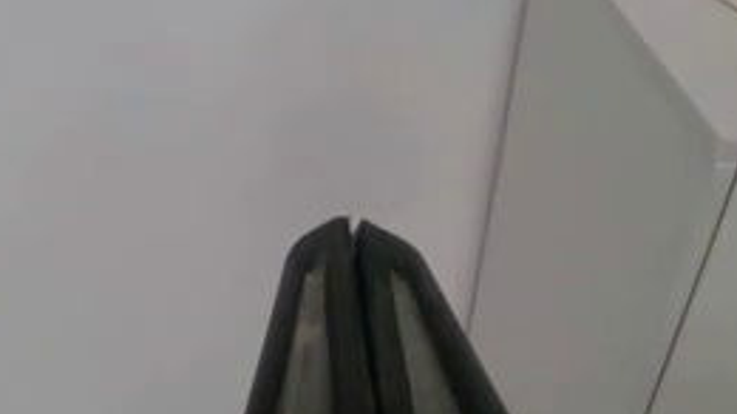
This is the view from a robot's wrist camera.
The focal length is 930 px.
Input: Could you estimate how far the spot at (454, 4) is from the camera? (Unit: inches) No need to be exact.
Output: The spot at (454, 4) sits about 24 inches away.
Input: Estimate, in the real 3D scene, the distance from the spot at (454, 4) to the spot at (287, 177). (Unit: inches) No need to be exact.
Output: Straight line: 6 inches.
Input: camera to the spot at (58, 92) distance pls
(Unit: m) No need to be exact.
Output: Maybe 0.60 metres.
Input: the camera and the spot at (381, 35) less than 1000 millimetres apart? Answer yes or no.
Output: yes
